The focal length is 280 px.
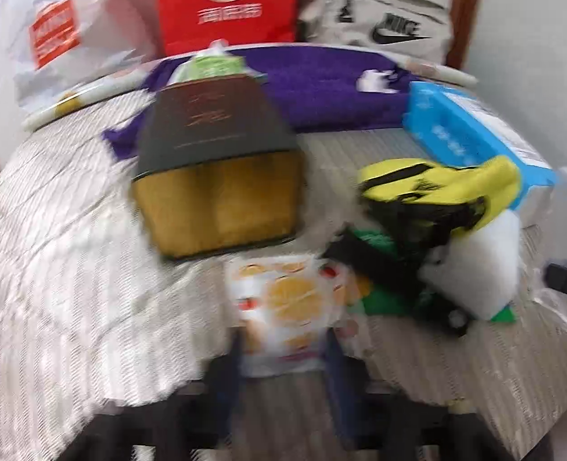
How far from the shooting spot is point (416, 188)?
5.86 inches

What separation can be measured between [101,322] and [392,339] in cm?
15.7

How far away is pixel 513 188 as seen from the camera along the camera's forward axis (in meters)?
0.10

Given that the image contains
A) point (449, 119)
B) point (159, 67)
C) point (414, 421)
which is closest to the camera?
point (414, 421)

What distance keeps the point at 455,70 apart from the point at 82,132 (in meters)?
0.68

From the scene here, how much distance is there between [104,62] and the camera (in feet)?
0.97

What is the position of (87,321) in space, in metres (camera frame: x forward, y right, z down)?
(0.121, -0.111, 0.047)

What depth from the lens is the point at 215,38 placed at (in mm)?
379

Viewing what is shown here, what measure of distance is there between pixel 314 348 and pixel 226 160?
8.7 centimetres

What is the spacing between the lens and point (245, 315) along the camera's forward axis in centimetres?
11.2

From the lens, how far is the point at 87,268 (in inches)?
5.65

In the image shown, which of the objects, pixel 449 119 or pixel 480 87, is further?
pixel 480 87

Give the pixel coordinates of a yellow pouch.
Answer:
[438,182]

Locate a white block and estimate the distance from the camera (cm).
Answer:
(478, 268), 10.7 cm

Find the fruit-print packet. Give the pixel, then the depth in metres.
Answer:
(285,313), 0.111 metres

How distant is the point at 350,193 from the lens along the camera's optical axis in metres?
0.19

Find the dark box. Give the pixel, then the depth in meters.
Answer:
(217, 187), 0.118 meters

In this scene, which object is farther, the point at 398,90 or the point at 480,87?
the point at 480,87

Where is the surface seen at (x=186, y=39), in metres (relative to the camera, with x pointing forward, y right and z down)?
(0.366, -0.162, -0.331)

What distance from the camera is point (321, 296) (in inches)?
4.58

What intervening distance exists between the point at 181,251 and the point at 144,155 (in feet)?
0.18
